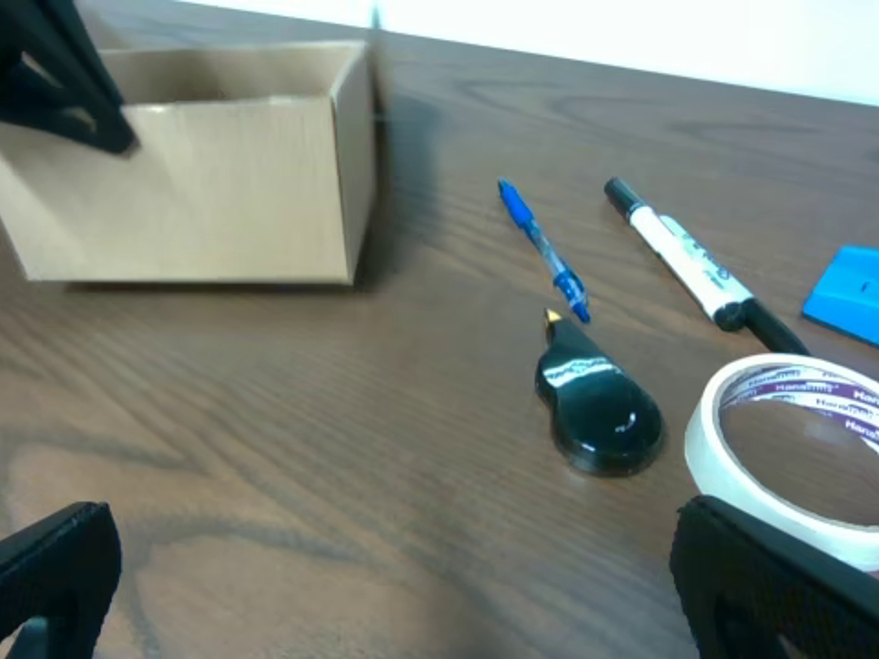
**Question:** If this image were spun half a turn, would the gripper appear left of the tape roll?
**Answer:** no

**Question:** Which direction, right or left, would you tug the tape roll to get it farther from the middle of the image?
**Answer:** right

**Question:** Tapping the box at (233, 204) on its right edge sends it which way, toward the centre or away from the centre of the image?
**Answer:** away from the centre

